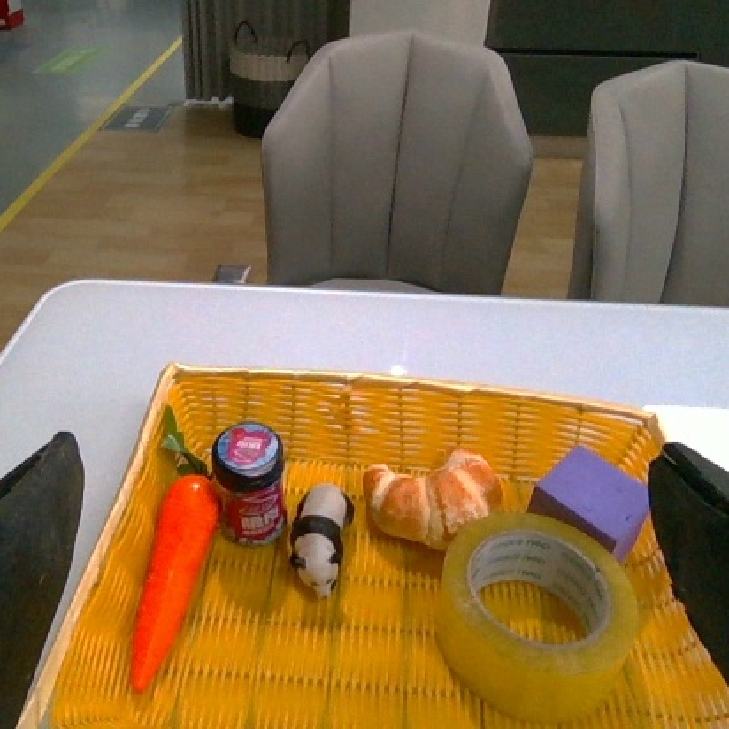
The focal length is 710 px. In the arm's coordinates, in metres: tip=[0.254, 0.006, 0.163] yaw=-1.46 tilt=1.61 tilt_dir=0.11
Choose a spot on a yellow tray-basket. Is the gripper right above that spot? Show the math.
Yellow tray-basket: pixel (266, 653)
Where the gripper would land: below the picture
Gap right in the picture ~ -0.016 m
Gap up in the picture ~ 0.200 m
Picture right, in the arm's axes = (cos(yaw), sin(yaw)) = (cos(-1.46), sin(-1.46)) = (0.111, -0.994)
Picture up, in the arm's axes = (-sin(yaw), cos(yaw)) = (0.994, 0.111)
Move = gap right * picture right + gap up * picture up = -0.016 * (0.111, -0.994) + 0.200 * (0.994, 0.111) = (0.197, 0.038) m
New position = tip + move = (0.254, 0.006) + (0.197, 0.038) = (0.451, 0.044) m
Distance to move = sqrt(0.197**2 + 0.038**2) = 0.201 m
Lined up (within 0.02 m)? 0.201 >= 0.02, so no
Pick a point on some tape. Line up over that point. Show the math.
Tape: pixel (549, 683)
Where the gripper would land: below the picture
Gap right in the picture ~ 0.135 m
Gap up in the picture ~ 0.157 m
Picture right, in the arm's axes = (cos(yaw), sin(yaw)) = (cos(-1.46), sin(-1.46)) = (0.111, -0.994)
Picture up, in the arm's axes = (-sin(yaw), cos(yaw)) = (0.994, 0.111)
Move = gap right * picture right + gap up * picture up = 0.135 * (0.111, -0.994) + 0.157 * (0.994, 0.111) = (0.171, -0.117) m
New position = tip + move = (0.254, 0.006) + (0.171, -0.117) = (0.425, -0.111) m
Distance to move = sqrt(0.171**2 + (-0.117)**2) = 0.207 m
Lined up before moving (within 0.02 m)? 0.207 >= 0.02, so no
